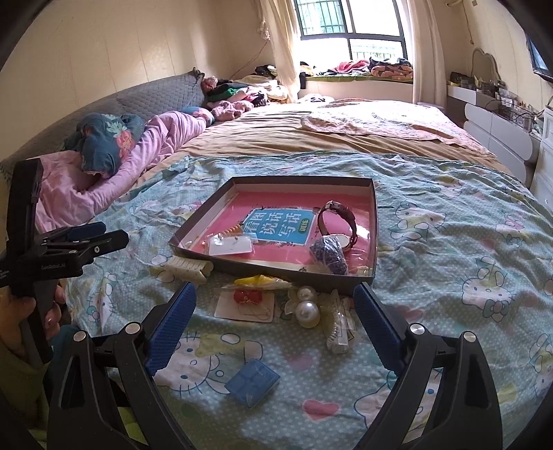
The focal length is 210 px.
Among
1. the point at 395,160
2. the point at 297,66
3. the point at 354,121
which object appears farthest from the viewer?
the point at 297,66

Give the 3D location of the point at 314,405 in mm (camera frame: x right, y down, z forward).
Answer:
(36, 160, 139)

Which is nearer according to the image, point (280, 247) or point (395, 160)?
point (280, 247)

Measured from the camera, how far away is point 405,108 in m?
1.036

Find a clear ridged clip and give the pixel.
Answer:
(337, 325)

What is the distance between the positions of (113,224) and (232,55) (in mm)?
3046

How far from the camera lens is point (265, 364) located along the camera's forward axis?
0.181 m

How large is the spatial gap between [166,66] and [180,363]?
100.46 inches

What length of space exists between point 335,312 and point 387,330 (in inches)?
5.37

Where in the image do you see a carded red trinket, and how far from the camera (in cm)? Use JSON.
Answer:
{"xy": [246, 303], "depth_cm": 23.6}

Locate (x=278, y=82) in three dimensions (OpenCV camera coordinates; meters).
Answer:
(0.048, -1.770, 2.153)

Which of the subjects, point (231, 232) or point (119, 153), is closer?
point (231, 232)

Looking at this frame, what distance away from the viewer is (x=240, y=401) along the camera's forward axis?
13.4 cm

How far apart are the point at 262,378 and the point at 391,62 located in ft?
10.165

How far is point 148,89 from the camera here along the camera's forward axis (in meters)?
1.355

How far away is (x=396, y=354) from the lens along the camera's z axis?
0.199 feet

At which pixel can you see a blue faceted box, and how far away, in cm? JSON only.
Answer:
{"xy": [251, 380], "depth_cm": 15.1}

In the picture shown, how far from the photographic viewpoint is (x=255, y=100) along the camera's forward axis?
1.889 m

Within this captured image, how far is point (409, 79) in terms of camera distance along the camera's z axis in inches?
68.18

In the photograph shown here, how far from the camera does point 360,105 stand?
1182mm

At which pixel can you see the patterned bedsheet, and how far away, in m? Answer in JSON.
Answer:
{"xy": [449, 215], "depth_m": 0.278}
